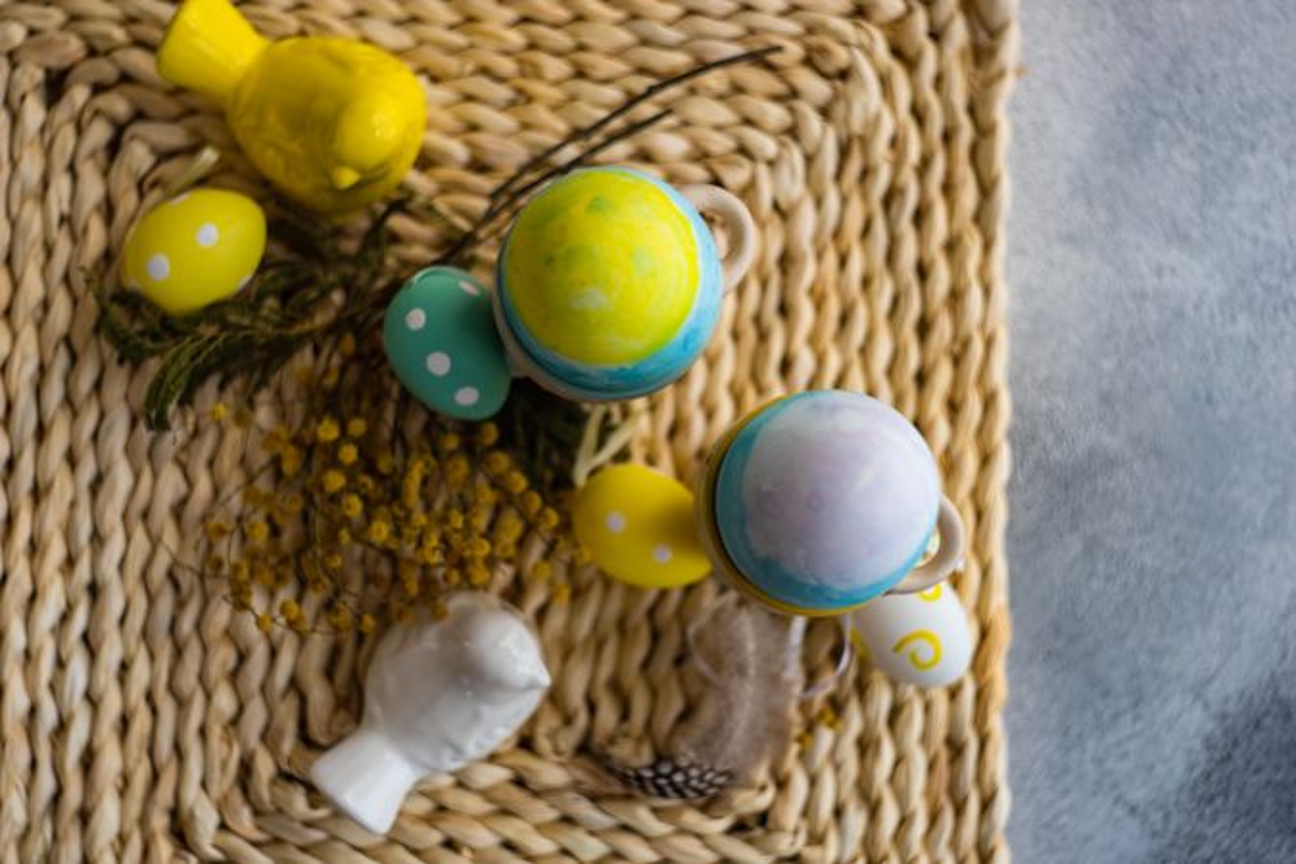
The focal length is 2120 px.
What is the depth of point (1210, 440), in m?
0.585
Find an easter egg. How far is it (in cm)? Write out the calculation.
Location: (820, 502)
Edge pixels: (707, 540), (934, 461)
Size in the image = sqrt((934 - 707)^2 + (540 - 461)^2) = 240 px
Real size: about 4.9 cm
Distance = focal length * real size / size in the image = 2120 * 4.9 / 240 = 43.3 cm
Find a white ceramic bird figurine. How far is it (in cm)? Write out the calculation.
Location: (434, 705)
Edge pixels: (335, 803), (521, 617)
Size in the image = sqrt((521 - 335)^2 + (803 - 617)^2) = 263 px
Real size: about 6.1 cm
Distance = focal length * real size / size in the image = 2120 * 6.1 / 263 = 49.2 cm
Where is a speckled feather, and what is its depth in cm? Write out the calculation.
Location: (724, 709)
Edge pixels: (667, 797), (782, 619)
Size in the image = sqrt((782 - 667)^2 + (797 - 619)^2) = 212 px
Real size: about 5.1 cm
Distance = focal length * real size / size in the image = 2120 * 5.1 / 212 = 51.0 cm
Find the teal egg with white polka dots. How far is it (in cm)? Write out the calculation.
Location: (448, 344)
Edge pixels: (417, 275), (480, 419)
Size in the image = sqrt((480 - 417)^2 + (419 - 275)^2) = 157 px
Real size: about 3.5 cm
Distance = focal length * real size / size in the image = 2120 * 3.5 / 157 = 47.3 cm
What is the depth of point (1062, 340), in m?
0.582
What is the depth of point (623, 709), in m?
0.515
